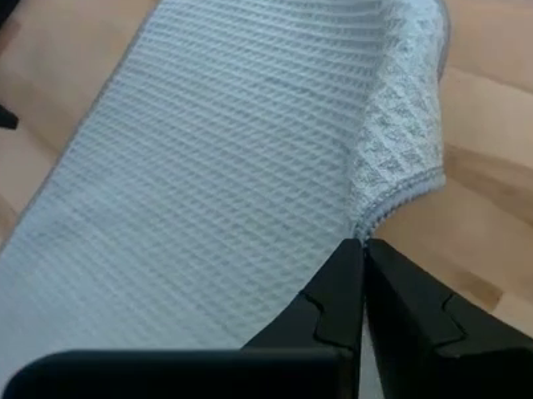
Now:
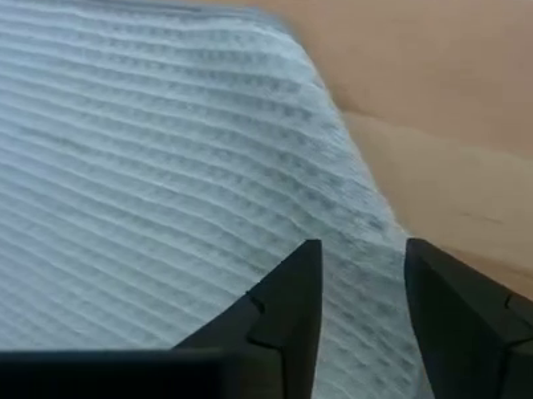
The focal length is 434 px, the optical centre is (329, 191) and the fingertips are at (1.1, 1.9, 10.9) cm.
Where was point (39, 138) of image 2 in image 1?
[280, 86]
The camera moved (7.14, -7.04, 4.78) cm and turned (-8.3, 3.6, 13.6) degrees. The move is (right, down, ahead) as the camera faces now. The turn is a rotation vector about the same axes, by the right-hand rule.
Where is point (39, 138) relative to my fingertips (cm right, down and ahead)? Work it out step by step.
Match in image 1: (280, 86)
Lens distortion: small
Without the rotation = (280, 86) rotated by (8.3, -3.6, -13.6) degrees = (217, 34)
Disparity in x = 217 − 39 = 178 px
Pixels from centre = 217 − 329 = -112 px
Depth = (focal length × move right − pixels from centre × move ahead) / disparity = (434 × 7.14 − (-112) × 4.78) / 178 = (3098.76 − (-535.36)) / 178 = 3634.12 / 178 = 20.4 cm
Right of the camera ≈ -13.8 cm
Down from the camera ≈ -2.5 cm
From the fingertips = (right, down, depth) − fingertips = (-13.8, -2.5, 20.4) − (1.1, 1.9, 10.9) = (-14.9, -4.4, 9.5) cm
Between the fingers? no
